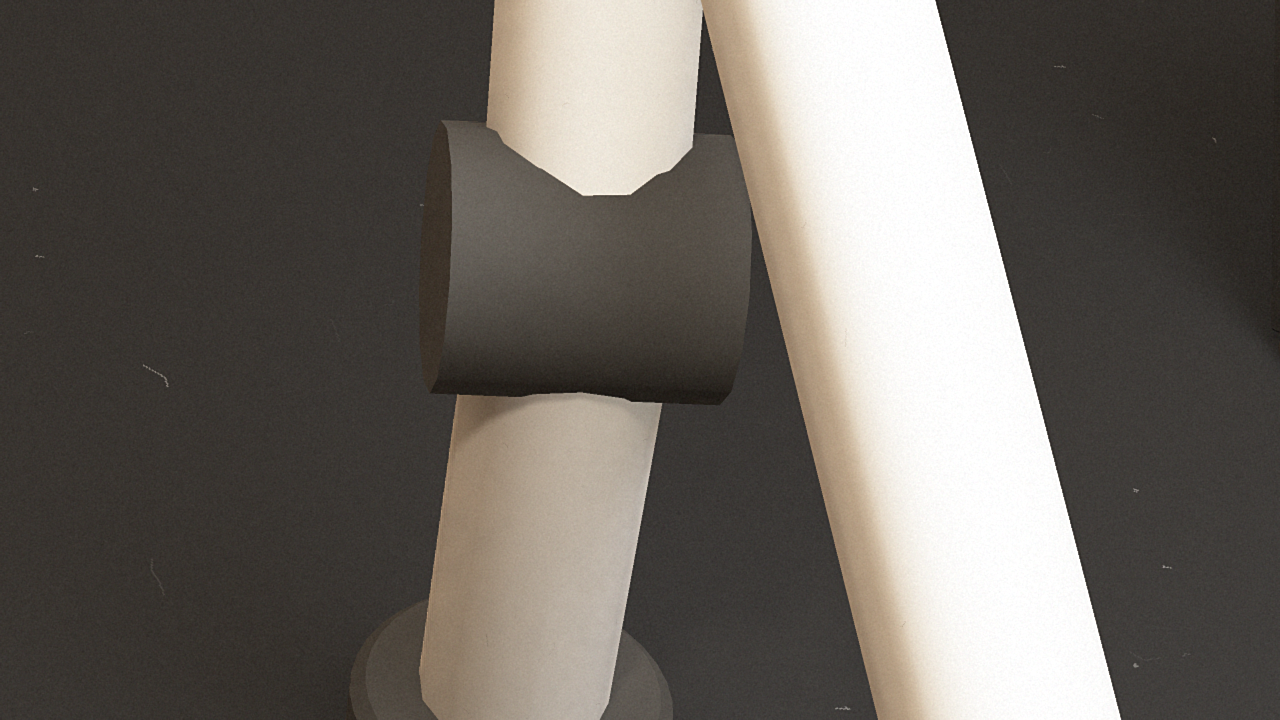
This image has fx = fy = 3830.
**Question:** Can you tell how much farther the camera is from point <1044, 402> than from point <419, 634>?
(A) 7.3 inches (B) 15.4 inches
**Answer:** A

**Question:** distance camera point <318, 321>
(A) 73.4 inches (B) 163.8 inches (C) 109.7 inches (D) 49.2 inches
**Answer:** D

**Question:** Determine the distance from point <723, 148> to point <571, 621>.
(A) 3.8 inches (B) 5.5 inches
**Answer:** B

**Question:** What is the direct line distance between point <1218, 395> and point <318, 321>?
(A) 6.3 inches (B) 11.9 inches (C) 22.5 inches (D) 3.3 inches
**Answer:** B

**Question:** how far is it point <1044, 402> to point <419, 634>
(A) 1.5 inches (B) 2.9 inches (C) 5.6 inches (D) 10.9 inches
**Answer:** D

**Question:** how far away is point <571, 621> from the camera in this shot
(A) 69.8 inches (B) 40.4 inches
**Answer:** B

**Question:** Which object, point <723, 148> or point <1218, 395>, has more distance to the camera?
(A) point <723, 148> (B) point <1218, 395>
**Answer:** B

